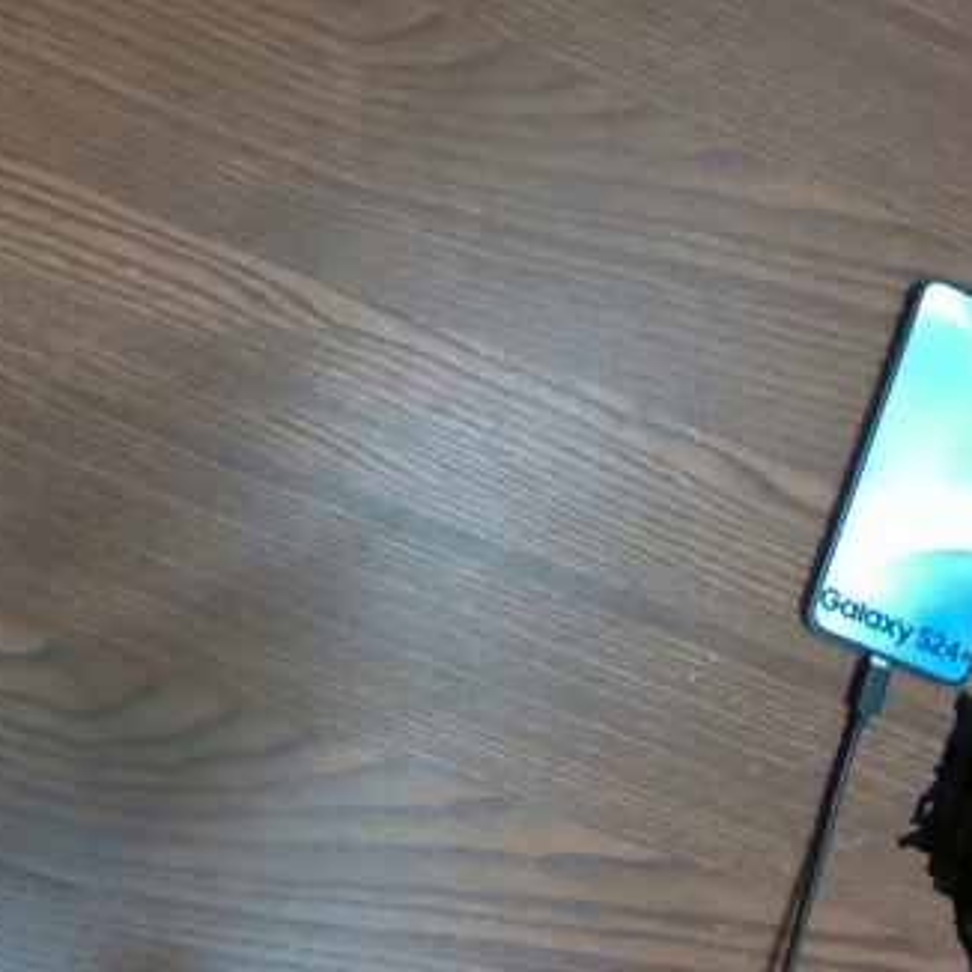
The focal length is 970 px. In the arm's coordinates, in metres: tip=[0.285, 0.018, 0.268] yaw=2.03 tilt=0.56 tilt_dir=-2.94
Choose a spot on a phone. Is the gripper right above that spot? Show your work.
Phone: at (928, 520)
Where the gripper would land: (291, 588)
Error right in the image ≈ 0.259 m
Error up in the image ≈ 0.028 m
Image right, in the arm's axes = (cos(yaw), sin(yaw)) = (cos(2.03), sin(2.03)) = (-0.443, 0.896)
Image up, in the arm's axes = (-sin(yaw), cos(yaw)) = (-0.896, -0.443)
Move = error right × image right + error up × image up = 0.259 × (-0.443, 0.896) + 0.028 × (-0.896, -0.443) = (-0.140, 0.220) m
New position = tip + move = (0.285, 0.018) + (-0.140, 0.220) = (0.145, 0.238) m
Distance to move = √((-0.140)² + 0.220²) = 0.261 m
Lined up (within 0.02 m)? 0.261 ≥ 0.02, so no
